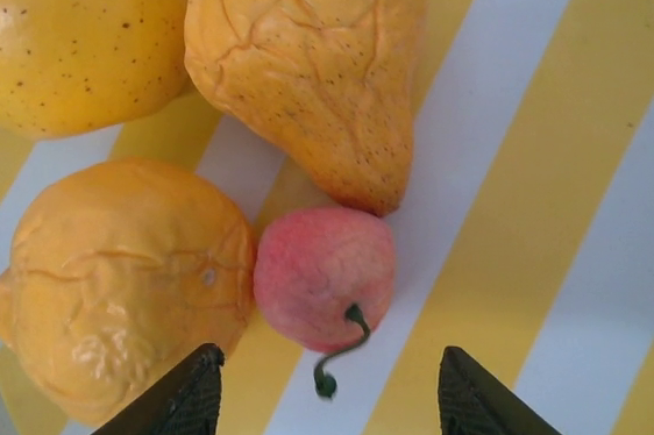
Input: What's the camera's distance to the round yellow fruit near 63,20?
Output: About 10.9 centimetres.
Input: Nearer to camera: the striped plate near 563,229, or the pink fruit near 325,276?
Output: The pink fruit.
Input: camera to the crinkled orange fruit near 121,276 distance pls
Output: About 10.0 centimetres.
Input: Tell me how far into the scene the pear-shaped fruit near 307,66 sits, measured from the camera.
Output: About 10.7 centimetres.
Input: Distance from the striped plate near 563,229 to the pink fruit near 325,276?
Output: About 8.0 centimetres.
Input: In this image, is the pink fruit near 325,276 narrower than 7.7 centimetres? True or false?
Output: True.
